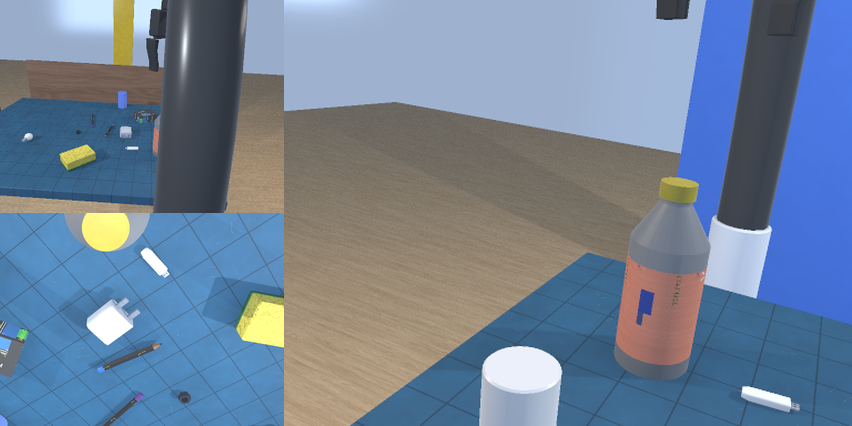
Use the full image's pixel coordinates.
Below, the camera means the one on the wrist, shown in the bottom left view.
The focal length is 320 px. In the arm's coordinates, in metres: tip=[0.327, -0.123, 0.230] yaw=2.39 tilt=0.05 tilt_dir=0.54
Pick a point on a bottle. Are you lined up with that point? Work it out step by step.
Bottle: pixel (106, 213)
Where the gripper would land: (124, 235)
Offset right in the image ≈ -0.012 m
Offset up in the image ≈ 0.022 m
Image right, in the arm's axes = (cos(yaw), sin(yaw)) = (cos(2.39), sin(2.39)) = (-0.731, 0.683)
Image up, in the arm's axes = (-sin(yaw), cos(yaw)) = (-0.683, -0.731)
Move = offset right · image right + offset up · image up = -0.012 · (-0.731, 0.683) + 0.022 · (-0.683, -0.731) = (-0.006, -0.024) m
Target = tip + move = (0.327, -0.123) + (-0.006, -0.024) = (0.321, -0.147) m
Length of the move = √((-0.006)² + (-0.024)²) = 0.025 m
Lined up (within 0.02 m)? 0.025 ≥ 0.02, so no
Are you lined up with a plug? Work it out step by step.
Plug: pixel (154, 262)
Where the gripper would land: (124, 235)
Offset right in the image ≈ 0.043 m
Offset up in the image ≈ -0.072 m
Image right, in the arm's axes = (cos(yaw), sin(yaw)) = (cos(2.39), sin(2.39)) = (-0.731, 0.683)
Image up, in the arm's axes = (-sin(yaw), cos(yaw)) = (-0.683, -0.731)
Move = offset right · image right + offset up · image up = 0.043 · (-0.731, 0.683) + (-0.072) · (-0.683, -0.731) = (0.018, 0.082) m
Target = tip + move = (0.327, -0.123) + (0.018, 0.082) = (0.345, -0.041) m
Length of the move = √(0.018² + 0.082²) = 0.084 m
Lined up (within 0.02 m)? 0.084 ≥ 0.02, so no
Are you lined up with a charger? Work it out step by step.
Charger: pixel (111, 321)
Where the gripper would land: (124, 235)
Offset right in the image ≈ -0.008 m
Offset up in the image ≈ -0.143 m
Image right, in the arm's axes = (cos(yaw), sin(yaw)) = (cos(2.39), sin(2.39)) = (-0.731, 0.683)
Image up, in the arm's axes = (-sin(yaw), cos(yaw)) = (-0.683, -0.731)
Move = offset right · image right + offset up · image up = -0.008 · (-0.731, 0.683) + (-0.143) · (-0.683, -0.731) = (0.104, 0.099) m
Target = tip + move = (0.327, -0.123) + (0.104, 0.099) = (0.431, -0.024) m
Length of the move = √(0.104² + 0.099²) = 0.144 m
Lined up (within 0.02 m)? 0.144 ≥ 0.02, so no
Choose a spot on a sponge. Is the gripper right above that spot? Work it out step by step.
Sponge: pixel (268, 320)
Where the gripper would land: (124, 235)
Offset right in the image ≈ 0.181 m
Offset up in the image ≈ -0.135 m
Image right, in the arm's axes = (cos(yaw), sin(yaw)) = (cos(2.39), sin(2.39)) = (-0.731, 0.683)
Image up, in the arm's axes = (-sin(yaw), cos(yaw)) = (-0.683, -0.731)
Move = offset right · image right + offset up · image up = 0.181 · (-0.731, 0.683) + (-0.135) · (-0.683, -0.731) = (-0.040, 0.222) m
Target = tip + move = (0.327, -0.123) + (-0.040, 0.222) = (0.287, 0.099) m
Length of the move = √((-0.040)² + 0.222²) = 0.226 m
Lined up (within 0.02 m)? 0.226 ≥ 0.02, so no
